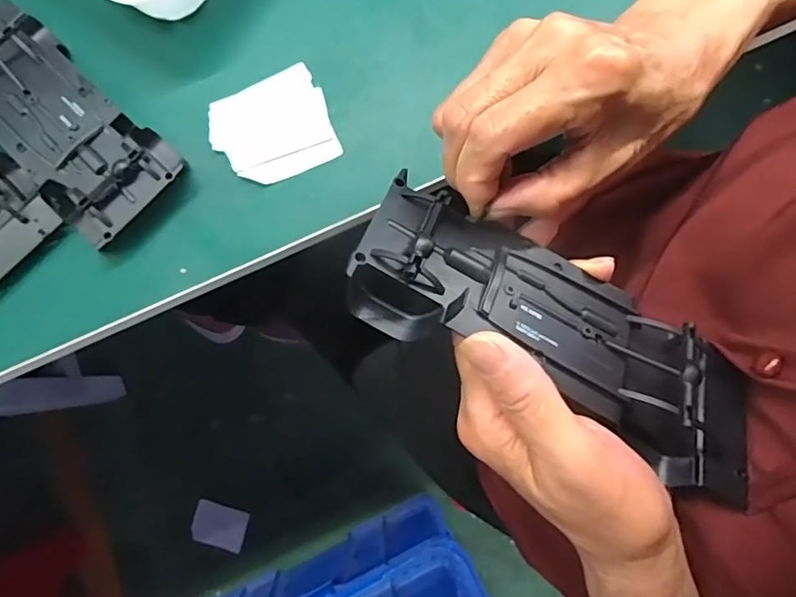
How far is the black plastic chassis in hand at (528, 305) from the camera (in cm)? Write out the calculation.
Edge pixels: (361, 237), (746, 447)
Actual size: about 19.9 cm
Size in the image = sqrt((746 - 361)^2 + (447 - 237)^2) = 439 px
Focal length: about 530 px
Distance from the camera = focal length * actual size / size in the image = 530 * 19.9 / 439 = 24.0 cm
